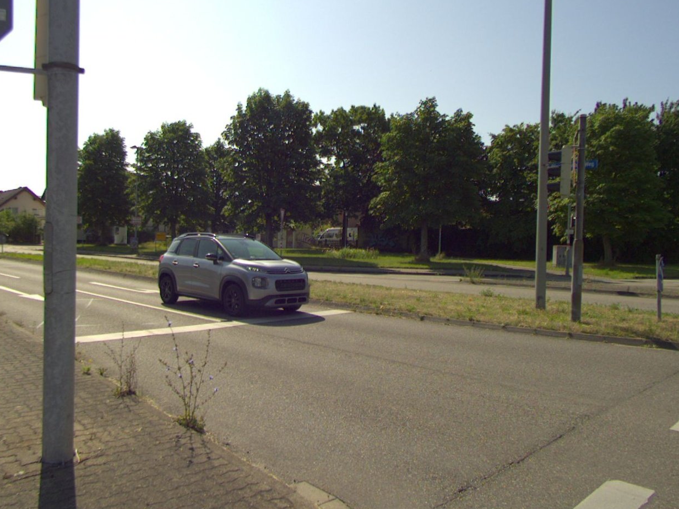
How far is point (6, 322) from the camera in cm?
840

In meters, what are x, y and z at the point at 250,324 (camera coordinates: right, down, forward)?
(-1.56, 1.19, 9.49)

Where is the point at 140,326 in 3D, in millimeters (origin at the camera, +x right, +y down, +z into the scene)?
(-3431, 1191, 9062)

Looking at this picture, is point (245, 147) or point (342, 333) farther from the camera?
point (245, 147)

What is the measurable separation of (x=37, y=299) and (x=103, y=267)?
9.63 meters

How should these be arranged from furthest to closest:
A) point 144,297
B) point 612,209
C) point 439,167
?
1. point 612,209
2. point 439,167
3. point 144,297

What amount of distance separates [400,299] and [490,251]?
40.8 m

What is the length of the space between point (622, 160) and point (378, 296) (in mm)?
28825

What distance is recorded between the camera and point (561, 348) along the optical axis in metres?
8.28

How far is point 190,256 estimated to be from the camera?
11.9 metres

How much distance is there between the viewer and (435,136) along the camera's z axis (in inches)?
1366

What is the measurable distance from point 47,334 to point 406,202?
28730 mm

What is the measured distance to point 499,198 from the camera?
5279 centimetres

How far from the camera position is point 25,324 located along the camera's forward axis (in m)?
8.64

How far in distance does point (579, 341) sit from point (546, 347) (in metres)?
1.04

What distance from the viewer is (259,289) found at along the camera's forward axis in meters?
10.4

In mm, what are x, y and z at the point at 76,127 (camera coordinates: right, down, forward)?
(-1663, -780, 3270)

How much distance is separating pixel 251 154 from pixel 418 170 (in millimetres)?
11582

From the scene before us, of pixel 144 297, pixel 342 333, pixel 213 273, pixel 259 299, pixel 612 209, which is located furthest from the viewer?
pixel 612 209

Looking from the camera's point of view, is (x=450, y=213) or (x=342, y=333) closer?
(x=342, y=333)

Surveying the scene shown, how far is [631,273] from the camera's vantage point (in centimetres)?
3017

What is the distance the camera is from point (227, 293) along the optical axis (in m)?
10.9

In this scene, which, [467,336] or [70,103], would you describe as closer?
[70,103]
